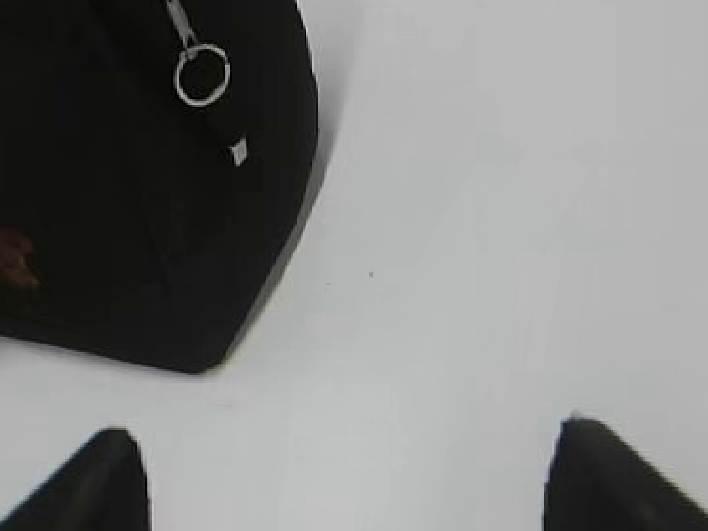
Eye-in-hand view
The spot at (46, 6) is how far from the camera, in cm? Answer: 28.4
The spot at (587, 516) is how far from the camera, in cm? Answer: 10.2
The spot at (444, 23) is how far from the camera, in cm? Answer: 50.2
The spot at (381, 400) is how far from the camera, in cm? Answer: 37.6
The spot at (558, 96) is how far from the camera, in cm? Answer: 46.4
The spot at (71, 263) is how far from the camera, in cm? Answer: 35.2
